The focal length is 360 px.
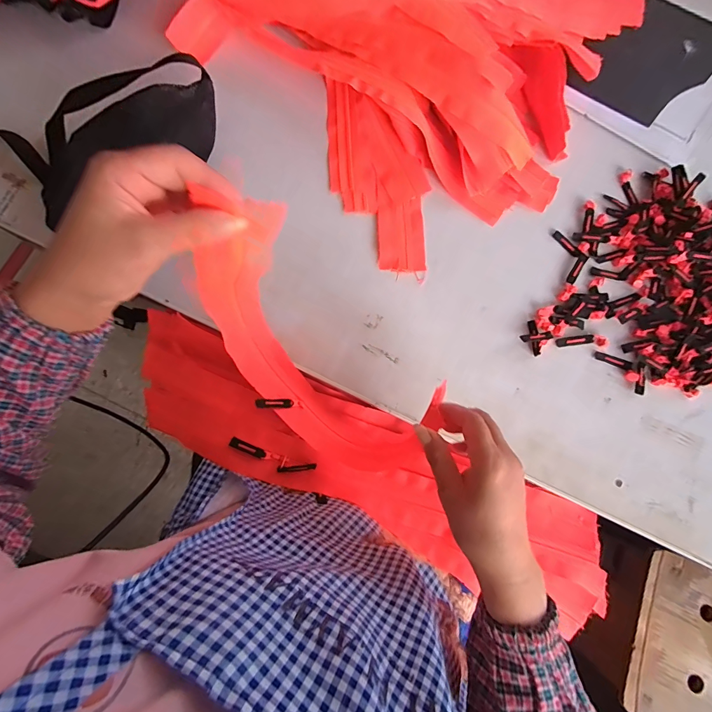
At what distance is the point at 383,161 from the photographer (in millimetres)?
528

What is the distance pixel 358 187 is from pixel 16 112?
647 millimetres

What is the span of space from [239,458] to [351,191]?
15.50 inches

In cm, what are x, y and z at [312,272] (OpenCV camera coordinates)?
(-5.9, -11.4, 49.6)

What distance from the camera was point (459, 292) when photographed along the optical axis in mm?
496

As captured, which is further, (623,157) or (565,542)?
(623,157)

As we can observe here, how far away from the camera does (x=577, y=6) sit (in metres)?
0.571

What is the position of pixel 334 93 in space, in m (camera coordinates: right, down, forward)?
(-0.033, -0.400, 0.555)

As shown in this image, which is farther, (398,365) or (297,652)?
(398,365)

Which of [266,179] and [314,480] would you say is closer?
[314,480]

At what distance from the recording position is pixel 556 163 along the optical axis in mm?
537

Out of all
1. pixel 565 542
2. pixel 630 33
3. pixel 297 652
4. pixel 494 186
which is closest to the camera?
pixel 297 652

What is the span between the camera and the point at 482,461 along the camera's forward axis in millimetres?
287

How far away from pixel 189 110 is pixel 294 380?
0.361 metres

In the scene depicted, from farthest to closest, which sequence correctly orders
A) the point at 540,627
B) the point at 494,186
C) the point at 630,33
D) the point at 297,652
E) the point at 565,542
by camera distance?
the point at 630,33
the point at 494,186
the point at 565,542
the point at 540,627
the point at 297,652

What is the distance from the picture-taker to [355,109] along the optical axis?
0.539 metres

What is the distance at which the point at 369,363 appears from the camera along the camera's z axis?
47.4 centimetres

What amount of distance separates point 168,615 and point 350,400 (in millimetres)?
317

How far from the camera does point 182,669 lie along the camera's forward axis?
7.30 inches

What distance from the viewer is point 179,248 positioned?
0.759ft

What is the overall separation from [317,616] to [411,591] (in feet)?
0.305

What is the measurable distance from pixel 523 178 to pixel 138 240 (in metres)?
0.504

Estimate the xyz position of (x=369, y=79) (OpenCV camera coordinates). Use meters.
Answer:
(0.018, -0.378, 0.496)
